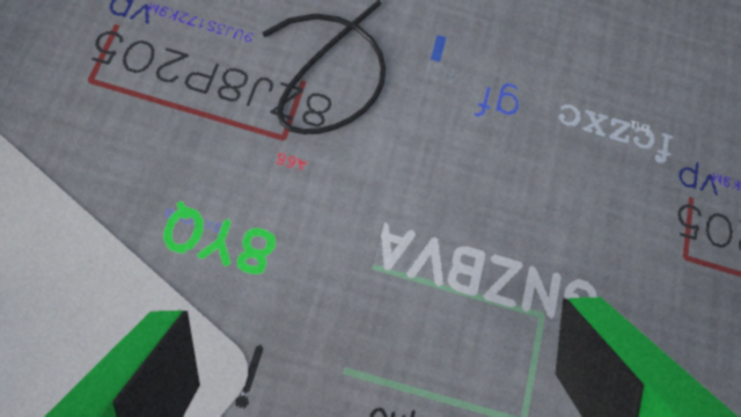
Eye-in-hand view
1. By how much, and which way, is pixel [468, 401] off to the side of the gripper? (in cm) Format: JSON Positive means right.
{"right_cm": 4.7}
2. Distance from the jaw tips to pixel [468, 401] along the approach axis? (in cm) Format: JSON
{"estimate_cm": 7.5}
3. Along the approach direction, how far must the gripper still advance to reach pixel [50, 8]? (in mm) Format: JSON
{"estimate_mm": 160}
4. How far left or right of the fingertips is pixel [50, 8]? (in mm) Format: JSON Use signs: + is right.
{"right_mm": -176}
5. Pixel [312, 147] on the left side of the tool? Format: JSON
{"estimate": true}
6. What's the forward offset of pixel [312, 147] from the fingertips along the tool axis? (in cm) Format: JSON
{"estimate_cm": 13.3}
